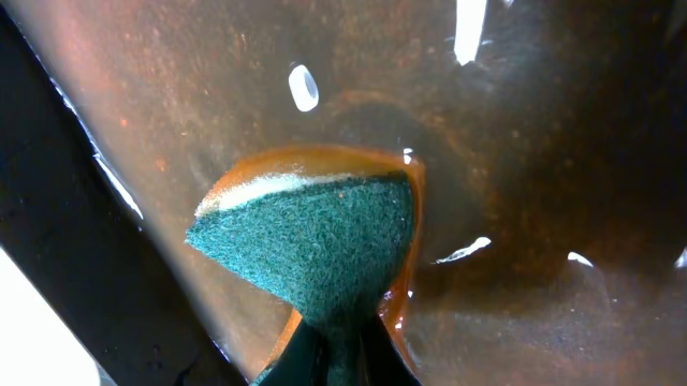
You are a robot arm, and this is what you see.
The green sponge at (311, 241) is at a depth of 77 millimeters.
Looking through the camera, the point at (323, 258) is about 78 millimeters away.
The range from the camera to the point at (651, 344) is 74 millimeters.
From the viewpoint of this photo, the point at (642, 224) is 63 millimeters away.
